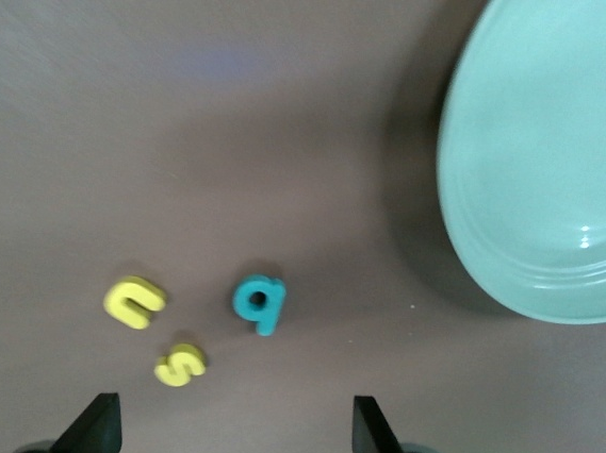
The pale mint-green plate near (522, 144): how far in front of the fingers, along the direction the hand points (millimetres)? Answer in JSON. -> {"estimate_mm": 42}
How far does the pale mint-green plate near (522, 144) sit to either side of the jaws (millimetres)? Answer in JSON. Use signs: + is right. -> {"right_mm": 132}
